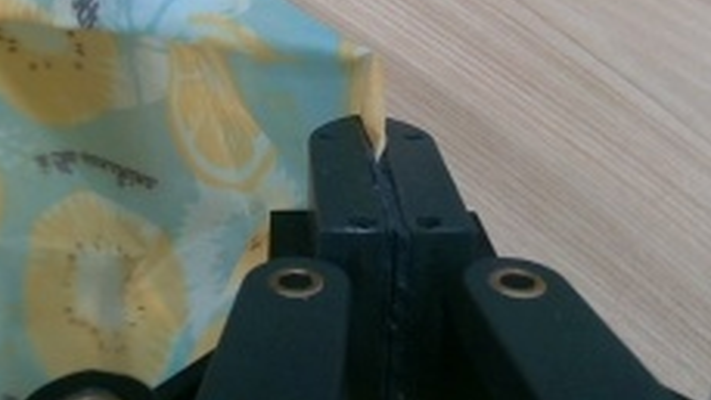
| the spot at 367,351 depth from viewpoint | 81 millimeters |
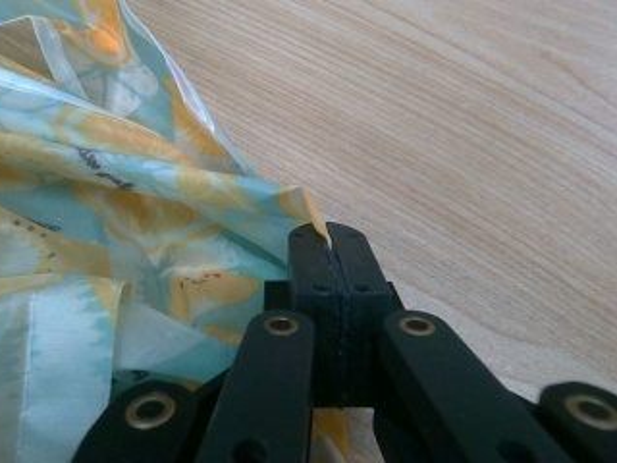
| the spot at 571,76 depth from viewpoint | 143 millimeters |
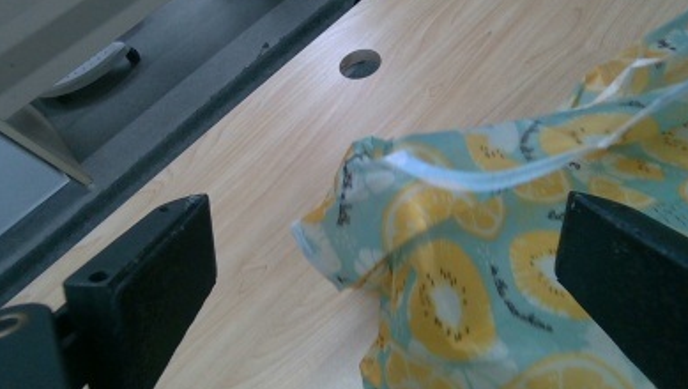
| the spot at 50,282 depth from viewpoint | 388 millimeters |
